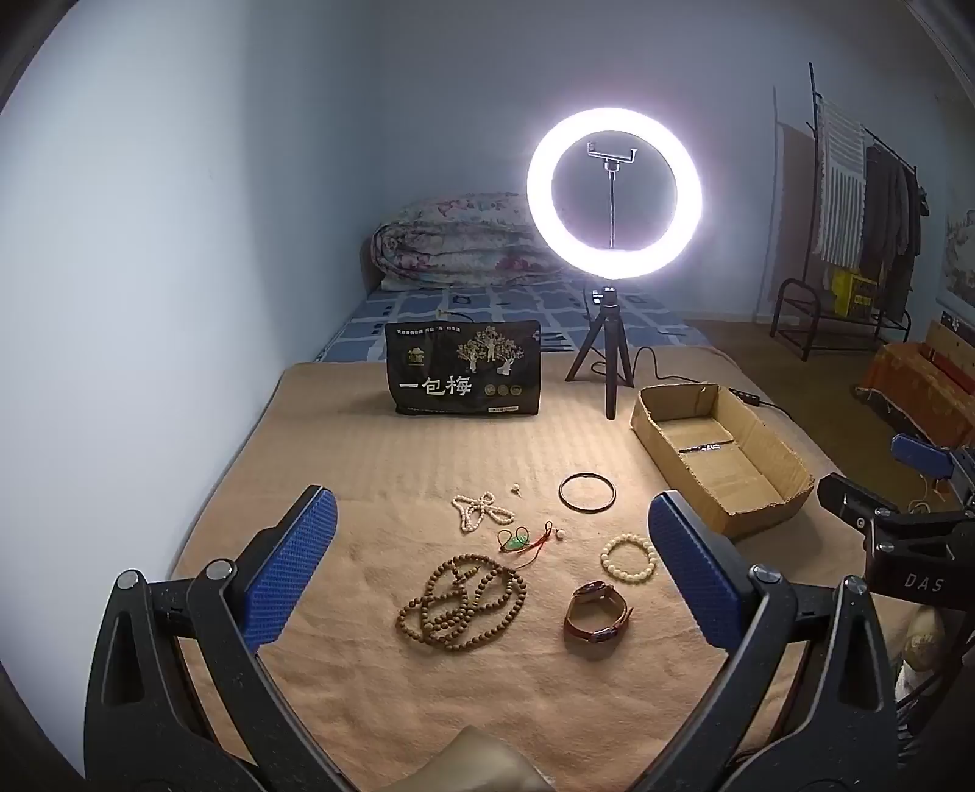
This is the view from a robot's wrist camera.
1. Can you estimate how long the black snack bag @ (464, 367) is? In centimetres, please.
23.4
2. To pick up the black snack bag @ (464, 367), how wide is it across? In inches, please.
5.7
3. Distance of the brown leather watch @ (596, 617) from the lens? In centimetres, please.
28.9
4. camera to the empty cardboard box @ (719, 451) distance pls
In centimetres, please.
46.7
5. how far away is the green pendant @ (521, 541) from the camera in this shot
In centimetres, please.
37.4
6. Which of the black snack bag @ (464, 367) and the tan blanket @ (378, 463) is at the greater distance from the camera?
black snack bag
